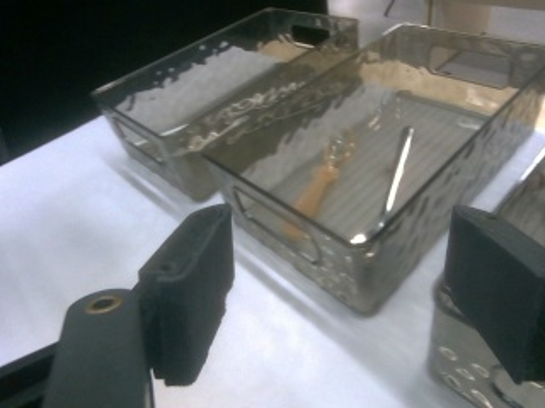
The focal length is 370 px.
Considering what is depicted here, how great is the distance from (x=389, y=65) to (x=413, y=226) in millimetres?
240

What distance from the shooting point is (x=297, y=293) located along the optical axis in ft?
0.86

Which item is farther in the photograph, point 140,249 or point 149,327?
point 140,249

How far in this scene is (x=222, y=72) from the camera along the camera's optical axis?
0.49 metres

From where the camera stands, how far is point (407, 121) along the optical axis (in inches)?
14.70

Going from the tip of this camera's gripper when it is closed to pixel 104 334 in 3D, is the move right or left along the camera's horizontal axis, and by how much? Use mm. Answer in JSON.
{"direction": "left", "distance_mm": 44}

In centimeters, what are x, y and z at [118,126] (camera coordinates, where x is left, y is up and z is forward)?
(15.6, 7.9, 39.1)

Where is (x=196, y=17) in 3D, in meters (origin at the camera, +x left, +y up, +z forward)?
(0.121, 0.301, 0.608)

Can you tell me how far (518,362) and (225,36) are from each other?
478 millimetres

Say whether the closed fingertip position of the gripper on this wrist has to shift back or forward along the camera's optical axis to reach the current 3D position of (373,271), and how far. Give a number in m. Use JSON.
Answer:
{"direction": "forward", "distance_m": 0.092}

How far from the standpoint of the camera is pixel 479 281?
0.08 meters

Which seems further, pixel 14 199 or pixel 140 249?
pixel 14 199

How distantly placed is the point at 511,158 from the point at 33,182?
0.50m

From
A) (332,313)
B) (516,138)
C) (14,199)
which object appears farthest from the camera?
(14,199)

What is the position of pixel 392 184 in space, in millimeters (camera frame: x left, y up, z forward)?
(-104, 17, 314)

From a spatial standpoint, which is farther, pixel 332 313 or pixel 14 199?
pixel 14 199

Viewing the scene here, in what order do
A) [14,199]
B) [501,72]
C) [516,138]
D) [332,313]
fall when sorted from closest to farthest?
[332,313]
[516,138]
[501,72]
[14,199]

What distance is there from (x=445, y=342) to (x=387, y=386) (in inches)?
2.16

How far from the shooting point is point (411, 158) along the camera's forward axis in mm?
331

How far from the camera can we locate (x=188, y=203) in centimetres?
35.9

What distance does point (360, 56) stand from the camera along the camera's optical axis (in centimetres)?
34.8

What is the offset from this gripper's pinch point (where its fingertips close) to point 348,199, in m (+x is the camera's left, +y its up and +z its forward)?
(-0.046, 0.010, 0.201)

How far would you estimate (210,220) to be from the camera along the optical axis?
0.09 m

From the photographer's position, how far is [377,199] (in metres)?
0.30

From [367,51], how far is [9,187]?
419 millimetres

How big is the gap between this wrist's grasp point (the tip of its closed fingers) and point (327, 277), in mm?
133
